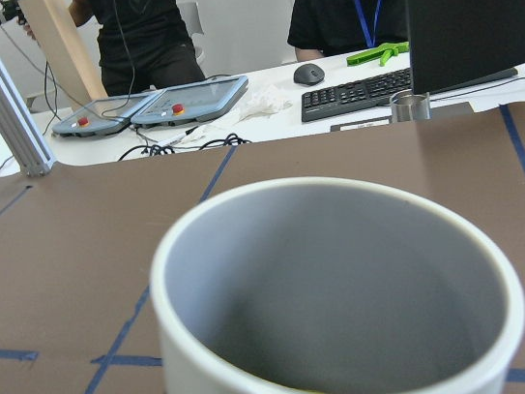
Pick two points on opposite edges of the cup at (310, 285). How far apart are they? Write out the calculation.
True span ≈ 8.5 cm
Edges: (151, 285), (520, 285)
Apparent span = 520 - 151 = 369 px
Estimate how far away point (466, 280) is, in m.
0.114
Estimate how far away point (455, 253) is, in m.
0.117
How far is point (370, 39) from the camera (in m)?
1.402
